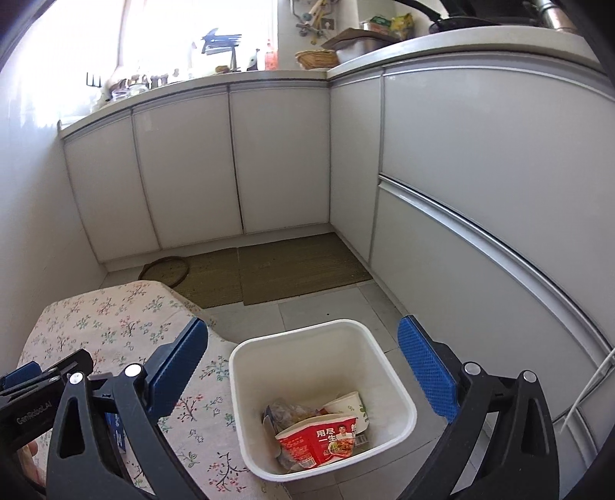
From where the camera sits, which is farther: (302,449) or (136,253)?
(136,253)

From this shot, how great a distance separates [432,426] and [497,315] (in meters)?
0.32

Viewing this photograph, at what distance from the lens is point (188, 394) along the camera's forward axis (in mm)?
265

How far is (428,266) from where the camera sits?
1.667 feet

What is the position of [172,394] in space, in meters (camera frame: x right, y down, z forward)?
(-0.047, 0.051, 0.066)

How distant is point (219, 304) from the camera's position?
802 millimetres

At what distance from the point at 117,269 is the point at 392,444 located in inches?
52.29

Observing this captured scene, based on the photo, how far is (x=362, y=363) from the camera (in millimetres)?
372

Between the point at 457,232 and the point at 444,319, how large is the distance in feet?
0.68

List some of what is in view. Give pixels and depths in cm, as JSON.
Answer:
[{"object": "pale countertop", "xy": [269, 74], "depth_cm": 70.8}]

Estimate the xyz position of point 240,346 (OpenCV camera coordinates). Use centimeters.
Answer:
(-9.6, 14.3, 34.1)

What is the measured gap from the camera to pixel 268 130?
33.30 inches

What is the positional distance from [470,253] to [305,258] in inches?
28.58

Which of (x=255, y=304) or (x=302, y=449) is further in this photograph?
(x=255, y=304)

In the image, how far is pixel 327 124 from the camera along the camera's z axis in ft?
2.91

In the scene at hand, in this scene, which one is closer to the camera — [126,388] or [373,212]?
[126,388]

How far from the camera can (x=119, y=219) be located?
0.83 meters

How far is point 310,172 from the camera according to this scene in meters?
0.98
